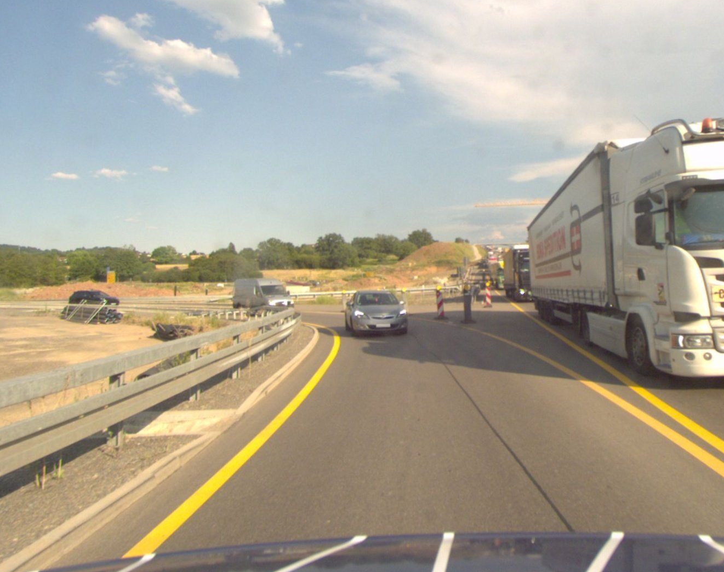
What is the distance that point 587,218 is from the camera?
9.71 m

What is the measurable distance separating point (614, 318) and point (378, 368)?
485 centimetres

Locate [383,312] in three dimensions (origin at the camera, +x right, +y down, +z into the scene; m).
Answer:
(0.81, 0.84, 15.55)

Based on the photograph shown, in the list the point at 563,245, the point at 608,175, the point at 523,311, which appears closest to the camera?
the point at 608,175

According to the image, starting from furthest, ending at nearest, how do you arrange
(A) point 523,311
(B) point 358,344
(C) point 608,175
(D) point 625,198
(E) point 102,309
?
1. (E) point 102,309
2. (A) point 523,311
3. (B) point 358,344
4. (C) point 608,175
5. (D) point 625,198

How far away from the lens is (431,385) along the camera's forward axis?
319 inches

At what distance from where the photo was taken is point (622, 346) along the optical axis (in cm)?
796

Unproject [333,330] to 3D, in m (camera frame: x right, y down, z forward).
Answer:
(-0.90, 1.76, 20.15)

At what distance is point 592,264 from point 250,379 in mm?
7001

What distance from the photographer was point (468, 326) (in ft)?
59.9

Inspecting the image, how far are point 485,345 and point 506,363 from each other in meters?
2.92

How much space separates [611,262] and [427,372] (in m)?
3.93

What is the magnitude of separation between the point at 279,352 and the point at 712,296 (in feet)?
33.4

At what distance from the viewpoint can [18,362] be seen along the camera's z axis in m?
22.1

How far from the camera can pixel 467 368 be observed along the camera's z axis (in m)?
9.52

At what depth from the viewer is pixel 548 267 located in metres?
15.5

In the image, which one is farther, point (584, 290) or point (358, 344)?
point (358, 344)

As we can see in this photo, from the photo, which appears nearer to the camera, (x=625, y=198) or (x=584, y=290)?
(x=625, y=198)

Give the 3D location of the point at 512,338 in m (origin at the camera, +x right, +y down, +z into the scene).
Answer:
(4.37, 1.52, 13.71)

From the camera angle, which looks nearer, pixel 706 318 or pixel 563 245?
pixel 706 318

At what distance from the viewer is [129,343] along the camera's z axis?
92.3 ft

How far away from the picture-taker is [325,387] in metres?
8.58

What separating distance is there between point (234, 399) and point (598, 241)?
22.7 feet
